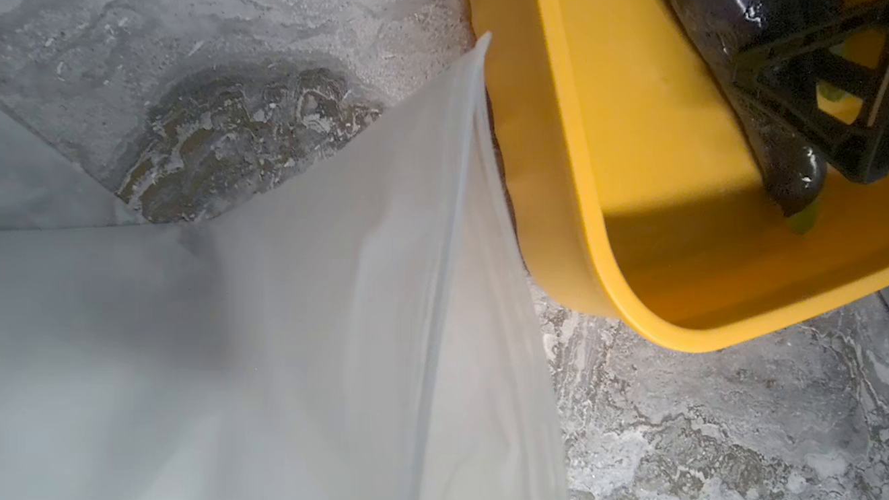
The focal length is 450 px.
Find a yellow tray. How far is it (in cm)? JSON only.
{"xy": [654, 237], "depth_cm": 24.1}
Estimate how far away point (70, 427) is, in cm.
16.1
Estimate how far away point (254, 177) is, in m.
0.181
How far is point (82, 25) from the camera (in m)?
0.162
